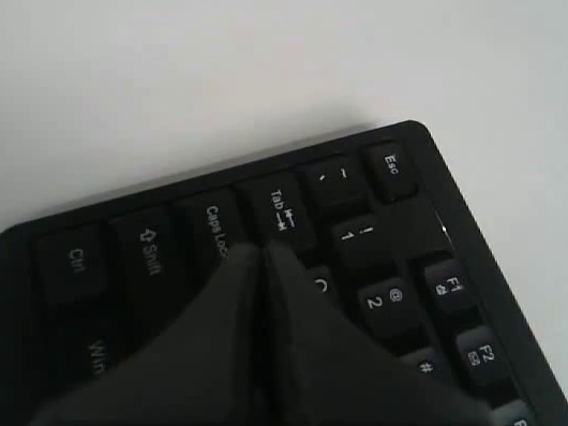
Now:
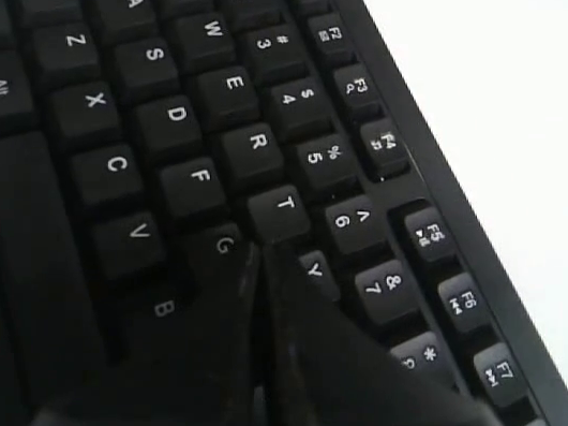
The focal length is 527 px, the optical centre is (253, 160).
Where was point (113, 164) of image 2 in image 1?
out of view
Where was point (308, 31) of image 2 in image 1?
[454, 351]
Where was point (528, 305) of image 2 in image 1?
out of view
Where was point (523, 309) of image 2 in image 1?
out of view
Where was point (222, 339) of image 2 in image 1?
on the gripper
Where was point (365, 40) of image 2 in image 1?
[521, 354]
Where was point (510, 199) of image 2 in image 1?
out of view
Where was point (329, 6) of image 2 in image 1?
[476, 310]
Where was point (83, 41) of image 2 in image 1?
hidden
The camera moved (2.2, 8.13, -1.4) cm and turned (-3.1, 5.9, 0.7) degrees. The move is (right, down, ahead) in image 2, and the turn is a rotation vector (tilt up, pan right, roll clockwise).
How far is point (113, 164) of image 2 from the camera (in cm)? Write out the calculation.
In image 1: out of view, so can't triangulate
Estimated depth: about 13.4 cm
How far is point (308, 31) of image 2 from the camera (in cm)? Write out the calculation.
In image 1: (454, 351)
Lens distortion: small
Corrected for the turn = (454, 351) rotated by (3.1, -5.9, -0.7) degrees = (393, 312)
Shift in y = 312 - 31 = 281 px
Pixels from centre = 312 - 160 = 152 px
Depth = (focal length * move down - pixels from centre * move ahead) / shift = (527 * 8.13 - 152 * (-1.4)) / 281 = (4284.51 - (-212.8)) / 281 = 4497.31 / 281 = 16.0 cm
